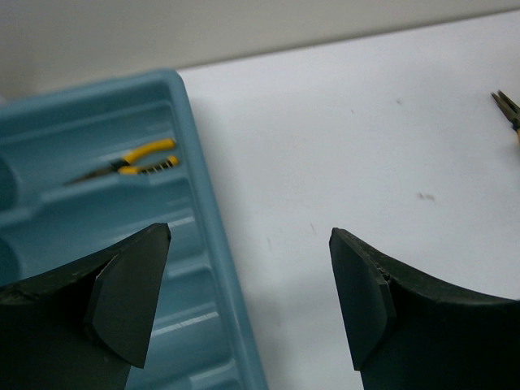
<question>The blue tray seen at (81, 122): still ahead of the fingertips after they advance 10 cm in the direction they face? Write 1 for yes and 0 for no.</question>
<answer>1</answer>
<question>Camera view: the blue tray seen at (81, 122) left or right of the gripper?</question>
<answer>left</answer>
